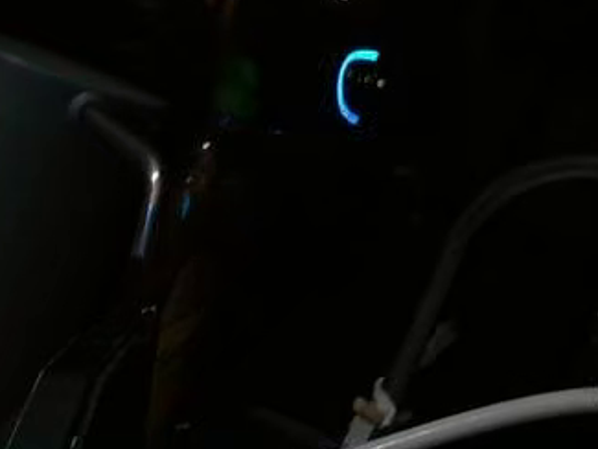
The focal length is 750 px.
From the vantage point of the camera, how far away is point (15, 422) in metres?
0.081

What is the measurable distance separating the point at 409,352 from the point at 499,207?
0.100 meters

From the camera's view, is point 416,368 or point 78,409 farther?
point 416,368

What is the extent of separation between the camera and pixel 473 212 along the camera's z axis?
16.36 inches

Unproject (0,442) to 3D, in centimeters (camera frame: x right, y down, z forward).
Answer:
(-3.0, 2.2, 7.6)

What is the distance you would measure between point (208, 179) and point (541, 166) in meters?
0.190

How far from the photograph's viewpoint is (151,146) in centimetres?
30.0

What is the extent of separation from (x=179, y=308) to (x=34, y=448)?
1.210 feet

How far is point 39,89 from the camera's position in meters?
0.372

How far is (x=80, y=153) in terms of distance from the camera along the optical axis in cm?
38.4

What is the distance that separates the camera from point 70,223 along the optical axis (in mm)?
396

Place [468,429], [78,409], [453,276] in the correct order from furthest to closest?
[453,276] > [468,429] > [78,409]

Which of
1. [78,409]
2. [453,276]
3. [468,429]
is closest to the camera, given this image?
[78,409]

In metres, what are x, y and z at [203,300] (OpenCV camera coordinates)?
(-0.058, 0.045, 0.454)

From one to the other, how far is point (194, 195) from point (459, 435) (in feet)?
0.658

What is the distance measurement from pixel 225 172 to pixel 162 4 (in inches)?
5.65

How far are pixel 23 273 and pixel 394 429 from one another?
227 millimetres

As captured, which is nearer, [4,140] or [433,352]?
[4,140]

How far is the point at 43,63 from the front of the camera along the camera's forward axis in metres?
0.376

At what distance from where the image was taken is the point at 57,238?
1.299 feet

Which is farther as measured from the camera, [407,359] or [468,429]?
[407,359]

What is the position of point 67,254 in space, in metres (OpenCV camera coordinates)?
(-0.124, 0.015, 0.402)

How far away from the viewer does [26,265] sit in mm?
394
